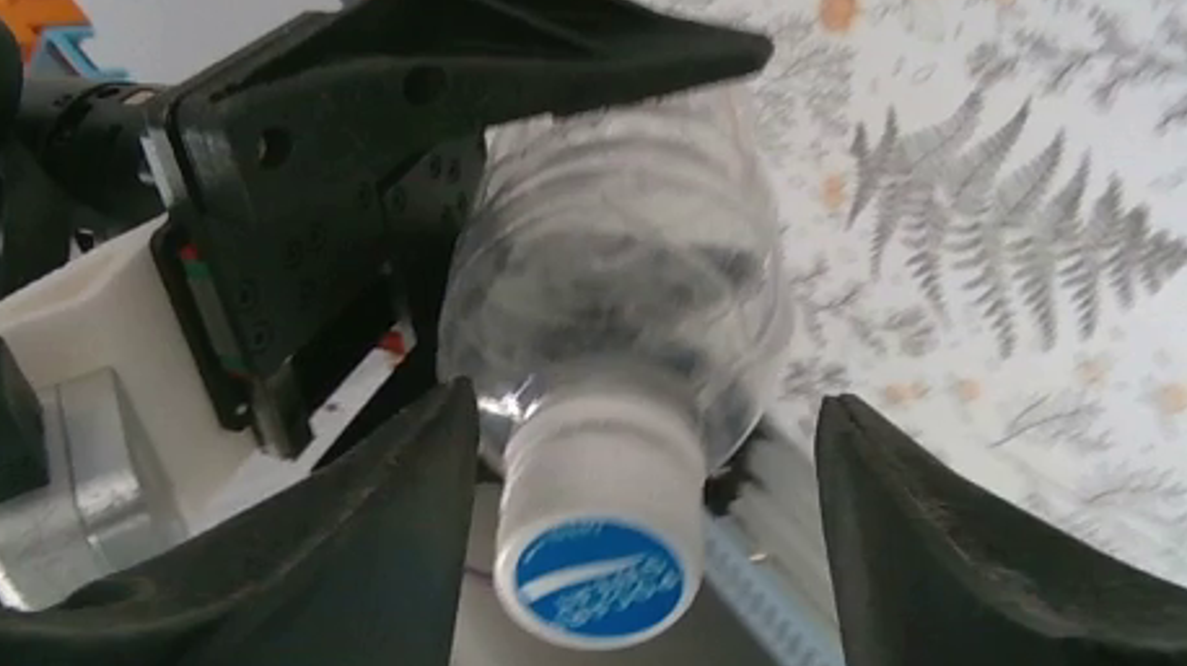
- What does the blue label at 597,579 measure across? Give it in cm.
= 2.3
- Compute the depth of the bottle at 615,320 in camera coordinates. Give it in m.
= 0.170
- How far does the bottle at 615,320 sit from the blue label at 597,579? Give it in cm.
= 4.5
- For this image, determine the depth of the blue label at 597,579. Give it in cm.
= 14.2
